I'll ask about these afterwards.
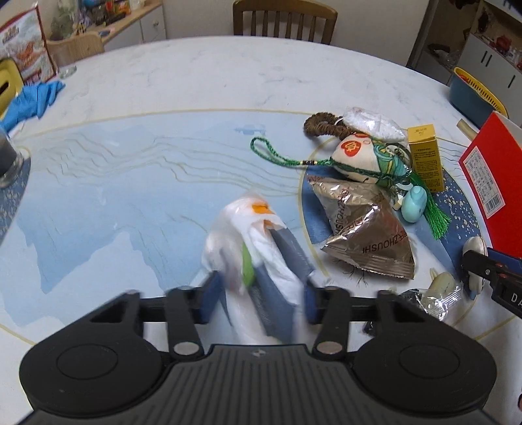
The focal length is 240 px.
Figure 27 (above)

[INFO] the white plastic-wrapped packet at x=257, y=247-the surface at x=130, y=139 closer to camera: The white plastic-wrapped packet at x=257, y=247
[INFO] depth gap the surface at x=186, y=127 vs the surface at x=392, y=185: 6.3 cm
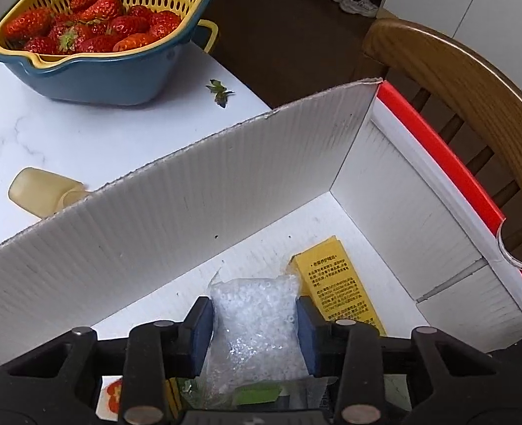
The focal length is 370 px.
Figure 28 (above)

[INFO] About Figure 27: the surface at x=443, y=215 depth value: 22.0 cm
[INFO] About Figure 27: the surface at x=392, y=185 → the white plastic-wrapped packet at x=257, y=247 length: 15.4 cm
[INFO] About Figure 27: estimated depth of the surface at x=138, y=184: 22.3 cm
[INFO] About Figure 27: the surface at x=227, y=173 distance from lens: 23.4 cm
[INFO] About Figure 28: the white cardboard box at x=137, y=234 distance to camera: 16.2 cm
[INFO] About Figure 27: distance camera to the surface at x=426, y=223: 21.8 cm
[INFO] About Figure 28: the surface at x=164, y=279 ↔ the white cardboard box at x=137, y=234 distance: 6.3 cm
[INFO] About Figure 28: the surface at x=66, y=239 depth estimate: 13.1 cm
